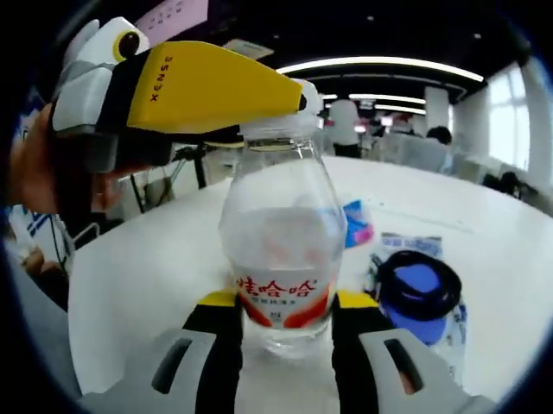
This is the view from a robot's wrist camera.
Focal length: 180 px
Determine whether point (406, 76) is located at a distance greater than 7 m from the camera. no
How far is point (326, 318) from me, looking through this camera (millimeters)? about 89 mm
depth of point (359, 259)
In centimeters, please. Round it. about 22 cm
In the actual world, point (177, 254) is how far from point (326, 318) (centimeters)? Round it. about 25 cm
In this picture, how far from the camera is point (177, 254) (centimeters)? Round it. about 25 cm
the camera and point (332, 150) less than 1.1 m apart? no
